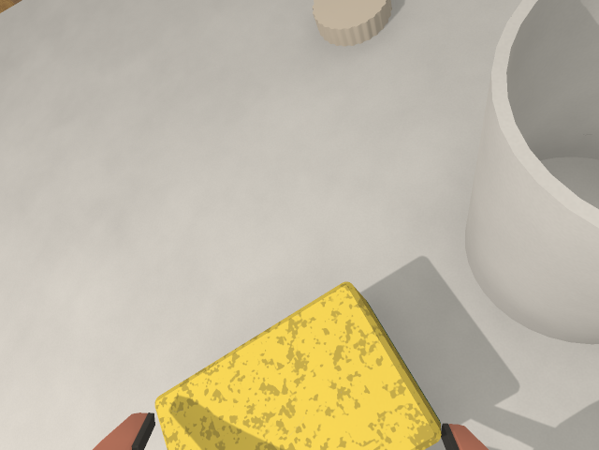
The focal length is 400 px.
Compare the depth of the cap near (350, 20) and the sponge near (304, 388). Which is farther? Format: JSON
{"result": "cap"}
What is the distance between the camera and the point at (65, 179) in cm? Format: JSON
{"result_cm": 28}
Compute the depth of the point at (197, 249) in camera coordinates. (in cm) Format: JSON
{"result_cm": 22}
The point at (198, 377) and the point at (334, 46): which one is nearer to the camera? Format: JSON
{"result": "point at (198, 377)"}
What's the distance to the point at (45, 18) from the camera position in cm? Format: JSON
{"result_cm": 36}
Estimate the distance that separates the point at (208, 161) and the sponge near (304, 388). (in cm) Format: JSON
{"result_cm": 15}
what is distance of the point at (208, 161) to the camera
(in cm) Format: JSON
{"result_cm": 24}
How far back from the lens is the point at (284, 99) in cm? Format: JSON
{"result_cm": 24}
